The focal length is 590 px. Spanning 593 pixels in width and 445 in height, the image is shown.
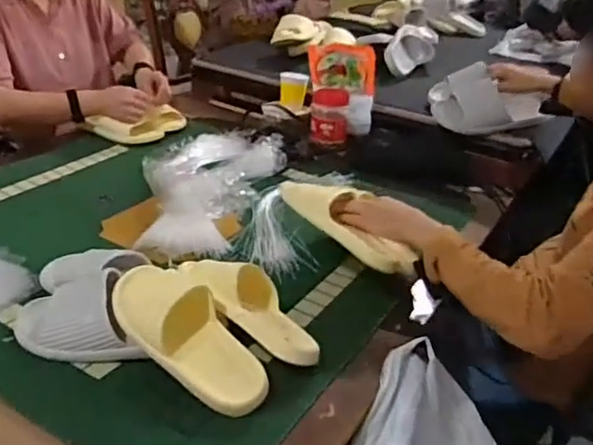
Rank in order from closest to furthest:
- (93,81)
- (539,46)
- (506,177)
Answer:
(506,177) < (93,81) < (539,46)

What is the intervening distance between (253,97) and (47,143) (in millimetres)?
620

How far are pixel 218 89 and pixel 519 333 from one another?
1.333 metres

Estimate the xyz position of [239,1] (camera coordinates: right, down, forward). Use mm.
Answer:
(-218, -849, 2281)

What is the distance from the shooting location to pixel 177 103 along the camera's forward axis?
70.68 inches

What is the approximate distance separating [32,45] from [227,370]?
46.42 inches

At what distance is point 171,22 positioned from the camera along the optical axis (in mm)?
2764

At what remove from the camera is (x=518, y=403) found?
110.8 centimetres

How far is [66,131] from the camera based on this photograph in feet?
5.190

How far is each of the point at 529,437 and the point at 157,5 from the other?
92.98 inches

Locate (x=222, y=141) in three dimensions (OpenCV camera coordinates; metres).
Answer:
(-0.179, -0.196, 1.446)

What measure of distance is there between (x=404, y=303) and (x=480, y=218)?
1.391 ft

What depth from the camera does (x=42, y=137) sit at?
1.575 metres

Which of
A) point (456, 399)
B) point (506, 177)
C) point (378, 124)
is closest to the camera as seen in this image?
point (456, 399)

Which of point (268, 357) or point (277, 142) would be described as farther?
point (277, 142)

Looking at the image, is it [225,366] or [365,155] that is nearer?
[225,366]

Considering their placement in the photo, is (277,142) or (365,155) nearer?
(277,142)

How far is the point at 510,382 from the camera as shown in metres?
1.092

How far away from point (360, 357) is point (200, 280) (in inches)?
10.14

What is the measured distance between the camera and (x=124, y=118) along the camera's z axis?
58.73 inches

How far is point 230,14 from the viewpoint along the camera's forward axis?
2.249 metres

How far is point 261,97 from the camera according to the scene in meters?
1.852

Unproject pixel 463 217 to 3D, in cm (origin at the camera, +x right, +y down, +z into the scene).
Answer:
(36.4, -1.1, 129.8)
